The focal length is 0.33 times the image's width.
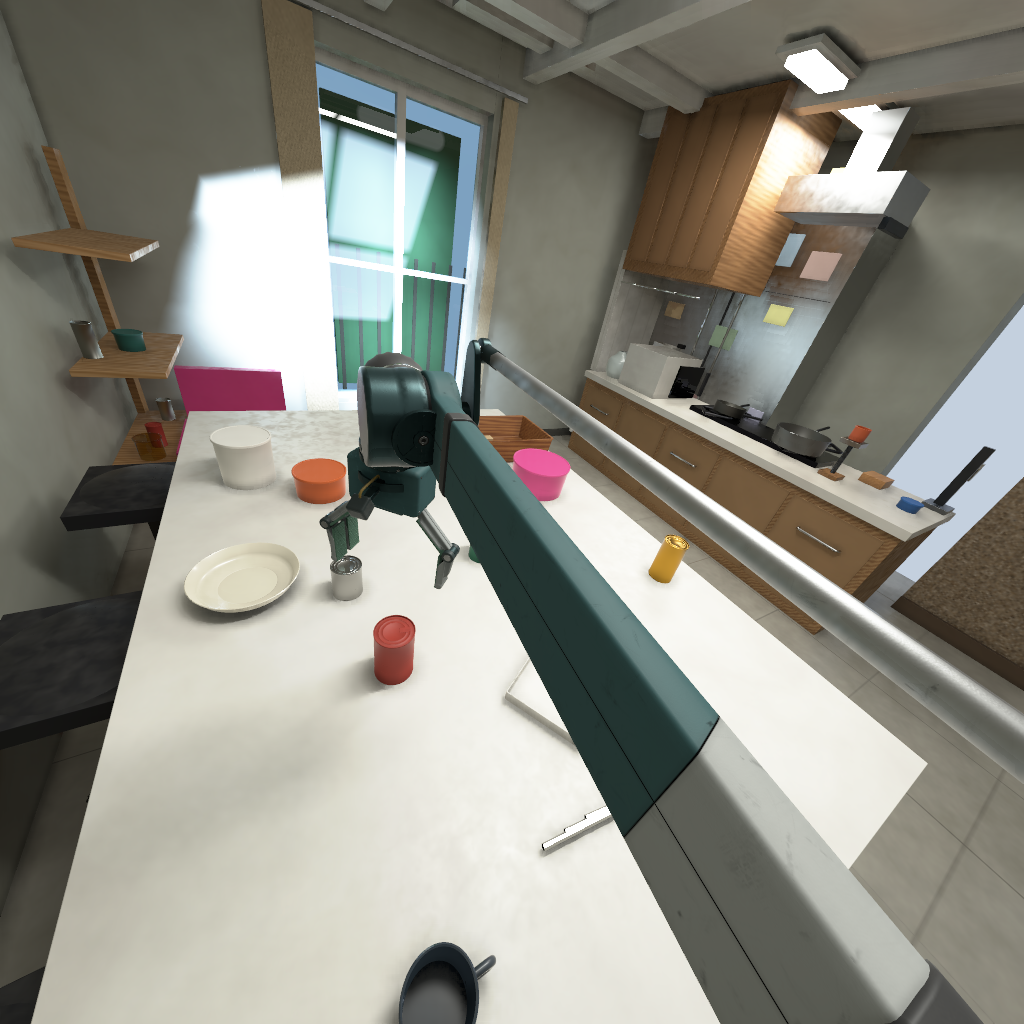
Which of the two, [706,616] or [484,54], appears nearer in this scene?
[706,616]

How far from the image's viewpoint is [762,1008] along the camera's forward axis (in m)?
0.113

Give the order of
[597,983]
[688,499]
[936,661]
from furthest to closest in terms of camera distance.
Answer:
[597,983] > [688,499] > [936,661]

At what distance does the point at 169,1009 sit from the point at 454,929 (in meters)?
0.368

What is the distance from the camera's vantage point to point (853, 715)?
1.074 meters

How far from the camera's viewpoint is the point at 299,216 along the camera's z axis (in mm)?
2630

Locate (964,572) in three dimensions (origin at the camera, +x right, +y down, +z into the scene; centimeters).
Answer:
(319.2, 42.7, 273.1)

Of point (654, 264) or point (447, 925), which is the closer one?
point (447, 925)

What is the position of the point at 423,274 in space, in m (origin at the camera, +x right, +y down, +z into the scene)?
(-0.754, -2.024, 3.299)

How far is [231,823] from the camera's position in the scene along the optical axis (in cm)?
66.0

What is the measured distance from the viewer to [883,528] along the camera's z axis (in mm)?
2227

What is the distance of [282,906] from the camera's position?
0.592m

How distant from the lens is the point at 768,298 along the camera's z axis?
10.927 ft

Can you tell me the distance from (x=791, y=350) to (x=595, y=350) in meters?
1.746

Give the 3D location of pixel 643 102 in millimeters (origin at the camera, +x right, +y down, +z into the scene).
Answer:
(1078, -3358, 3174)

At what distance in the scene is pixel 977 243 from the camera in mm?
2598

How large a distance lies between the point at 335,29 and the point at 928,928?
16.907ft

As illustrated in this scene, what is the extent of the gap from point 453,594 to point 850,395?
3.901m

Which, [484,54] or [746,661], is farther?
[484,54]

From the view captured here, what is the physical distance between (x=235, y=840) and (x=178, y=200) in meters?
3.382

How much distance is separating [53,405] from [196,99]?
1936 mm

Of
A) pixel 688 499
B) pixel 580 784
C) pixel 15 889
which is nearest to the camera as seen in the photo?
pixel 688 499

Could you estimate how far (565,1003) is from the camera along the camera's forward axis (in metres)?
0.563
